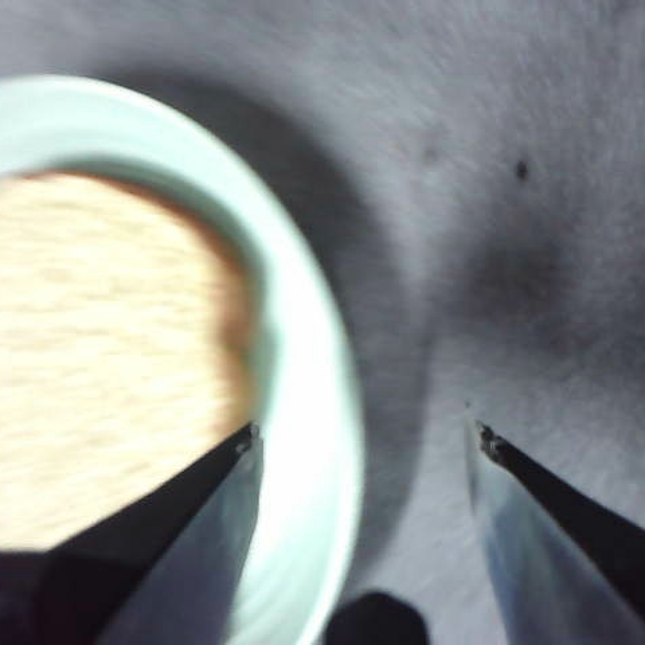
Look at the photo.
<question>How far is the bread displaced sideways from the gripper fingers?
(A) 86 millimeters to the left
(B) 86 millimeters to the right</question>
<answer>(A) 86 millimeters to the left</answer>
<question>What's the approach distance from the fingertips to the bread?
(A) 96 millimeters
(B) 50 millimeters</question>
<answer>(B) 50 millimeters</answer>
